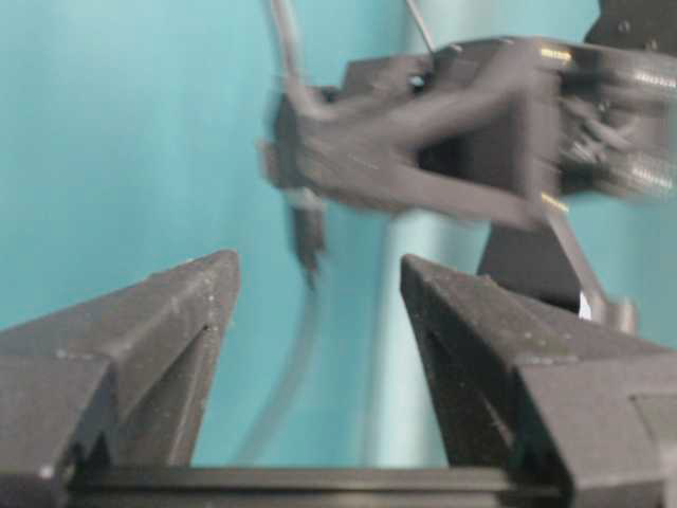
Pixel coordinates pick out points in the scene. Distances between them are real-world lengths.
est. distance the point at x=232, y=78 to the point at x=30, y=284 ... 17.5 centimeters
the point at x=49, y=90 vs the point at x=232, y=78 farther ... The point at x=232, y=78
the point at x=125, y=146 camera distance ... 34.5 centimeters
straight-line distance the point at x=125, y=146 to the point at x=83, y=245 ... 5.4 centimeters
larger camera distance the point at x=151, y=235 or the point at x=30, y=284 ... The point at x=151, y=235
sensor-to-point at x=22, y=311 distance ... 30.6 centimeters
estimated depth of the point at x=83, y=245 ... 33.0 centimeters
